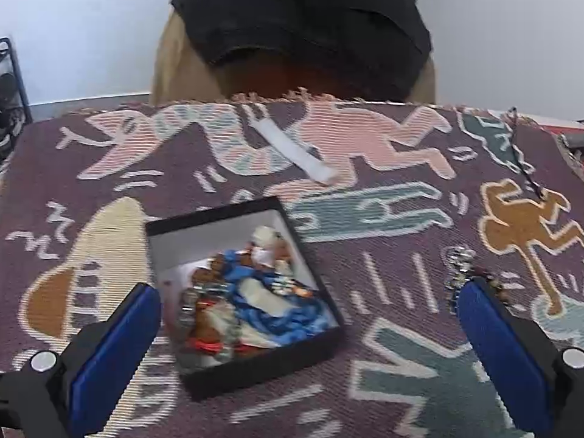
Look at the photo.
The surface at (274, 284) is 4 cm above the tabletop.
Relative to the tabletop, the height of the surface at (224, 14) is 8 cm.
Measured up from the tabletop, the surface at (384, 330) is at 0 cm.
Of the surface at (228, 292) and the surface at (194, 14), the surface at (194, 14) is higher.
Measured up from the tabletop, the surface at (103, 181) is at 0 cm.
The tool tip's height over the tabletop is 15 cm.
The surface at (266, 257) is 3 cm above the tabletop.
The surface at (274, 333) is 3 cm above the tabletop.
